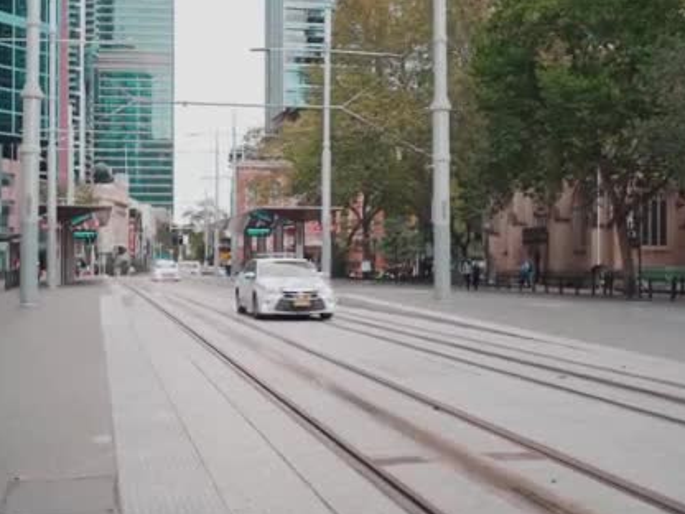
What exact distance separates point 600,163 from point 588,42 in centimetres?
446

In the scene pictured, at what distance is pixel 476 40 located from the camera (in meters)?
42.5

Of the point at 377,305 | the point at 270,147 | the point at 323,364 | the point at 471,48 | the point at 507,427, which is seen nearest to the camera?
the point at 507,427

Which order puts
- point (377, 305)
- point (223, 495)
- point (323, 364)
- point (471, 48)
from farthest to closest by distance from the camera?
point (471, 48)
point (377, 305)
point (323, 364)
point (223, 495)

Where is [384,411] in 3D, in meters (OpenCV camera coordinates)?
(0.40, 1.48, 10.41)

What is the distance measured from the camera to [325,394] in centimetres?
1157

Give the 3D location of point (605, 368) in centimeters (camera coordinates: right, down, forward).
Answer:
(343, 145, 1431)

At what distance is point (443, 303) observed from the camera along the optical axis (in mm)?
30665

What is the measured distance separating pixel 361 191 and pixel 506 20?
2180 cm

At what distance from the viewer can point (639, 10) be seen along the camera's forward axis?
3576cm

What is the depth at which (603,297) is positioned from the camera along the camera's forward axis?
40.6m

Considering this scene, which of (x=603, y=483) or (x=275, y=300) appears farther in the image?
(x=275, y=300)

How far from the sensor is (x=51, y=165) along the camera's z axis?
4555 centimetres

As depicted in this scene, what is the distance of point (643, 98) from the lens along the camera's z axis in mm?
35018

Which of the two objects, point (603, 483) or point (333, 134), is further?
point (333, 134)

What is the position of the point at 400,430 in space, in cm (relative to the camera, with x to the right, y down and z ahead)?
(50, 149, 932)

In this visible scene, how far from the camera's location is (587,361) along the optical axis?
49.9 ft

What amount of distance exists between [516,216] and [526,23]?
1306 inches

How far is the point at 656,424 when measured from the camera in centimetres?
971

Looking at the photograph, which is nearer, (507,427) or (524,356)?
(507,427)

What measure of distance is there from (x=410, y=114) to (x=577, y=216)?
15.0 m

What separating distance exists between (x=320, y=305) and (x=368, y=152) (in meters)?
33.9

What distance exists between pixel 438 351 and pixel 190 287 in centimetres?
3583
